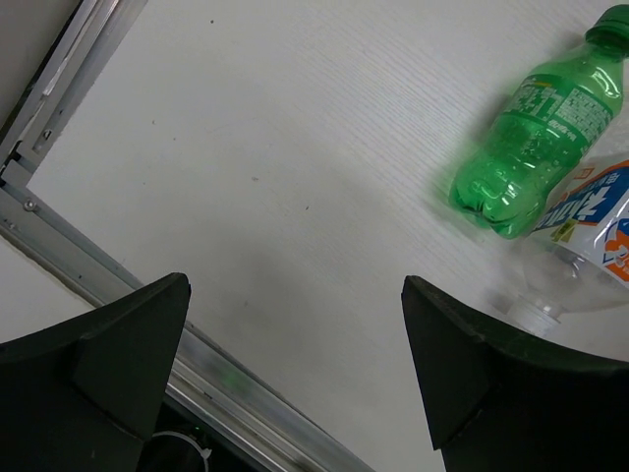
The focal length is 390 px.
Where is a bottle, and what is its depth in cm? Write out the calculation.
Location: (564, 105)
Opposite edges: (519, 88), (592, 144)
Apparent size = sqrt((592 - 519)^2 + (144 - 88)^2) = 92 px
Real size ≈ 5.7 cm
Distance from the camera = focal length * real size / apparent size = 390 * 5.7 / 92 = 24.2 cm
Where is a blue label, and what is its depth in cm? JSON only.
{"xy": [588, 204], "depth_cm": 25.2}
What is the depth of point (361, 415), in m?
0.332
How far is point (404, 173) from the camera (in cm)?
30.1
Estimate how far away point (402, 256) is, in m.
0.310
